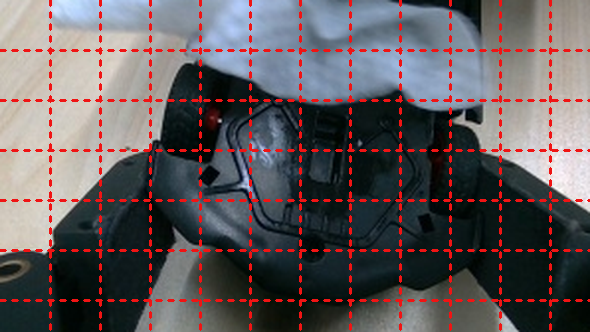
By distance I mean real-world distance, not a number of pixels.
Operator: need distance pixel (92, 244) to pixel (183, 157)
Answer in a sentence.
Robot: A straight line from pixel (92, 244) to pixel (183, 157) would be 0.9 in long.
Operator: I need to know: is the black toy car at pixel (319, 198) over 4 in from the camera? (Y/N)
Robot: N.
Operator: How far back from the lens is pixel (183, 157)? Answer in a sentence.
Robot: The camera depth at pixel (183, 157) is 3.2 in.
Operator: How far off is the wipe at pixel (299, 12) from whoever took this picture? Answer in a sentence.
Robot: Seen from the camera, the wipe at pixel (299, 12) lies at a depth of 3.0 in.
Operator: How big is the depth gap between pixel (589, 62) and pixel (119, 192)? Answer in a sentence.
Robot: Measured from the camera, pixel (589, 62) sits behind pixel (119, 192) by 2.0 in.
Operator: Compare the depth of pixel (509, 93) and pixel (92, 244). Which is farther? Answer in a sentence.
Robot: Ranking pixel (509, 93) and pixel (92, 244) by depth, the farther comes out as pixel (509, 93).
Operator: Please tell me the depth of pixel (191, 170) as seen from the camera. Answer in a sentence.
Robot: The picture puts pixel (191, 170) at a depth of 3.1 in.
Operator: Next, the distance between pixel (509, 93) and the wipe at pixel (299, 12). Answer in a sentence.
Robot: A string stretched from pixel (509, 93) to the wipe at pixel (299, 12) would measure 3.0 in.
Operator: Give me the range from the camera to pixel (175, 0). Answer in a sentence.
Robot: The depth of pixel (175, 0) is 2.8 in.
